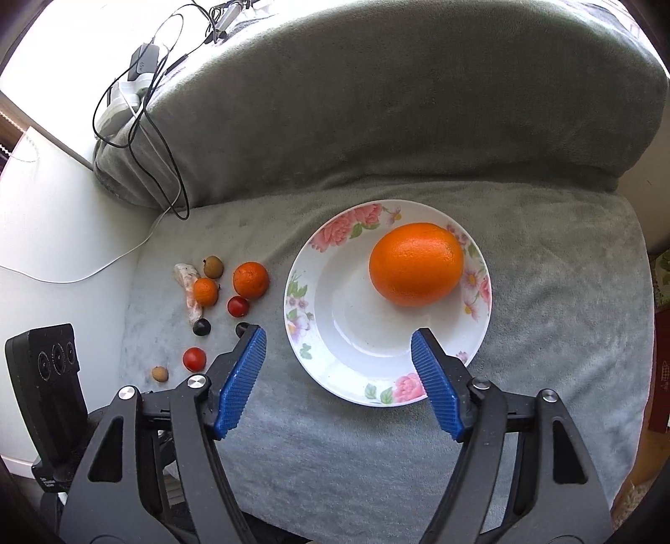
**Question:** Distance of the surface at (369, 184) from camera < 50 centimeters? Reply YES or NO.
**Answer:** YES.

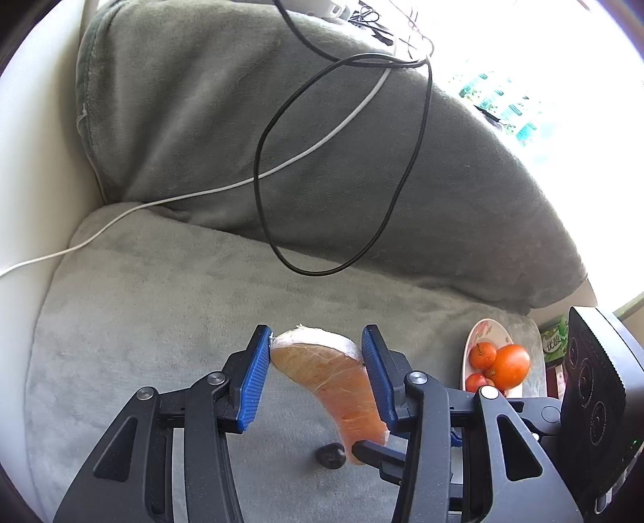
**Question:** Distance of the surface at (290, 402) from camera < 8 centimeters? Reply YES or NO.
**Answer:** NO.

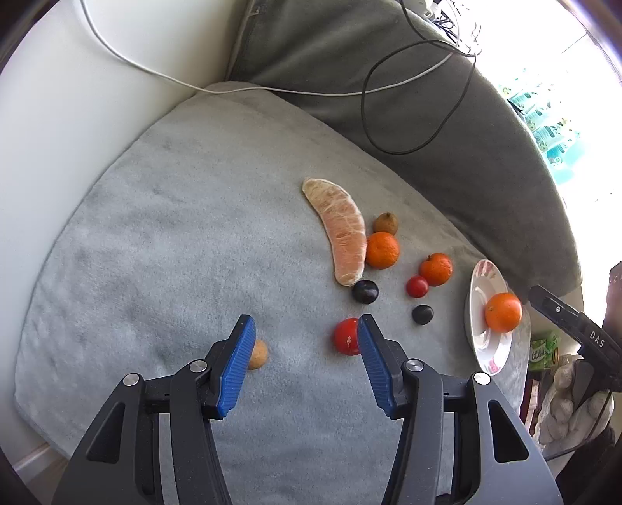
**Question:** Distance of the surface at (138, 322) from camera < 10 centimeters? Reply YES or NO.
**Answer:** NO.

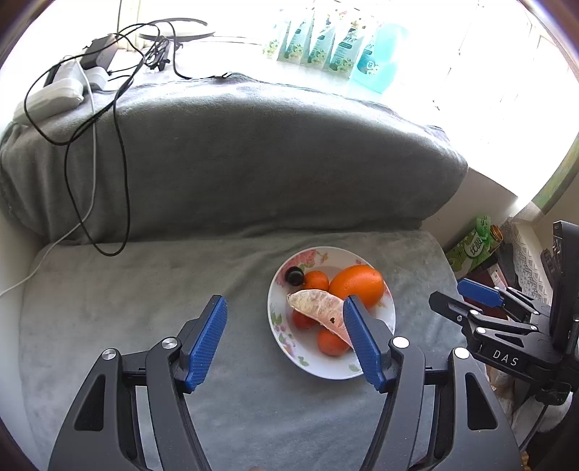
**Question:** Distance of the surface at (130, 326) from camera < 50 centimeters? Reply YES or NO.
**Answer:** YES.

